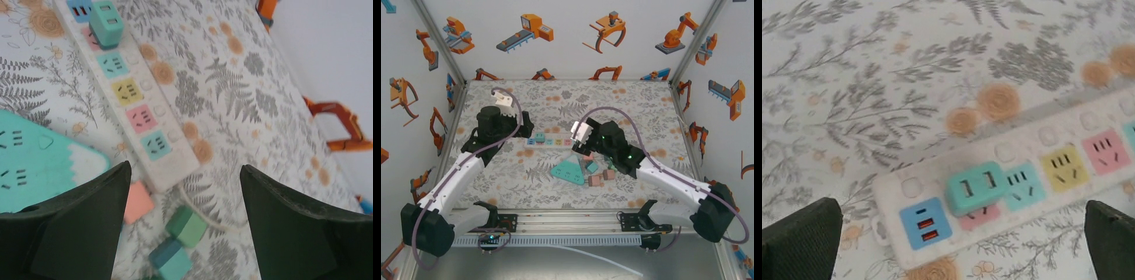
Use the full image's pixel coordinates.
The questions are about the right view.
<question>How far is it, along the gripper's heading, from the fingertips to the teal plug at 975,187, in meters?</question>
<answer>Estimated 0.08 m.</answer>
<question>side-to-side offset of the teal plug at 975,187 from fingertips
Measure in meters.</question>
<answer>Just about 0.01 m to the right.</answer>
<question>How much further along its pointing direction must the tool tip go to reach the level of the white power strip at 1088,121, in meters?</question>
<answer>Approx. 0.17 m.</answer>
